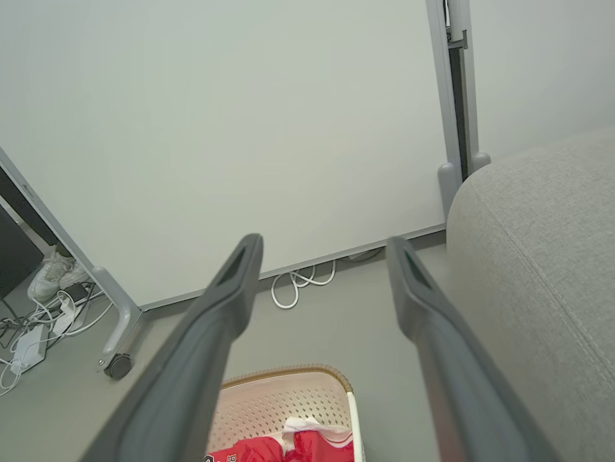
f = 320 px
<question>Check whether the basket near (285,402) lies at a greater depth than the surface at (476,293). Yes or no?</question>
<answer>Yes</answer>
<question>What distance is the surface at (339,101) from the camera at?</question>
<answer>About 63.5 cm from the camera.</answer>
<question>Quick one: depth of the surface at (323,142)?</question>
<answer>68.1 cm, roughly.</answer>
